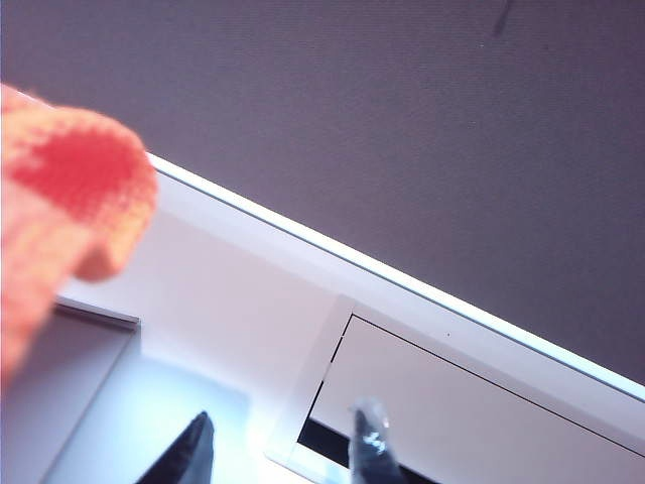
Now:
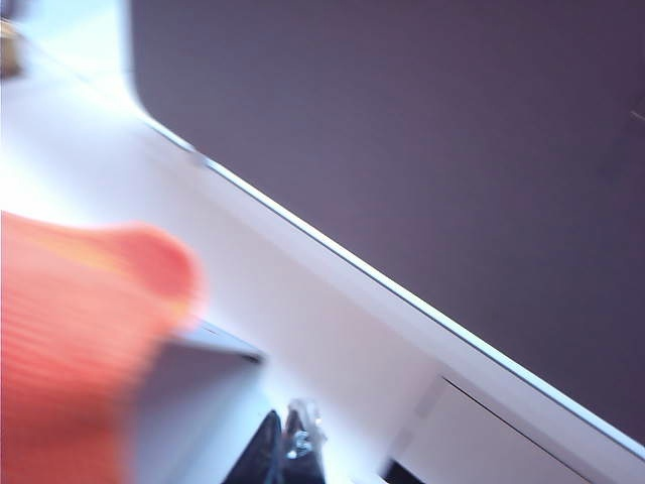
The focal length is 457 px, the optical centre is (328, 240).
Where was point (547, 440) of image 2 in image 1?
[462, 356]
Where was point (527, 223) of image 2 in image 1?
[420, 109]
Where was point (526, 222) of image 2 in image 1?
[419, 107]
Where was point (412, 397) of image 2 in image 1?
[315, 339]
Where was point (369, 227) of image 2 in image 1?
[237, 147]
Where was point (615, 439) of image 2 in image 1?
[526, 342]
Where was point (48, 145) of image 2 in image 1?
out of view
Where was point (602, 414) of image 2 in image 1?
[512, 318]
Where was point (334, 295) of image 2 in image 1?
[206, 240]
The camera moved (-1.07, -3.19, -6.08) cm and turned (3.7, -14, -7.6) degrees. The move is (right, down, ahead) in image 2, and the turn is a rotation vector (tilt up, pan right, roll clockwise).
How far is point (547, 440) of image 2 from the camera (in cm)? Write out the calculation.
Match in image 1: (462, 356)
Lens distortion: small
With the camera's turn undone = (462, 356) rotated by (-3.7, 14, 7.6) degrees = (578, 430)
Shift in x = 578 − 547 = 31 px
Pixels from centre = 578 − 328 = 250 px
Depth = (focal length × move right − pixels from centre × move ahead) ÷ shift = (457 × (-1.07) − 250 × (-6.08)) ÷ 31 = (-488.99 − (-1520)) ÷ 31 = 1031.01 ÷ 31 = 33.3 cm
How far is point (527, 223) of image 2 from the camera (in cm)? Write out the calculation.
Match in image 1: (420, 109)
Lens distortion: small
With the camera's turn undone = (420, 109) rotated by (-3.7, 14, 7.6) degrees = (558, 152)
Shift in y = 152 − 223 = -71 px
Pixels from centre = 152 − 240 = -88 px
Depth = (focal length × move down − pixels from centre × move ahead) ÷ shift = (457 × (-3.19) − (-88) × (-6.08)) ÷ (-71) = (-1457.83 − 535.04) ÷ (-71) = -1992.87 ÷ (-71) = 28.1 cm
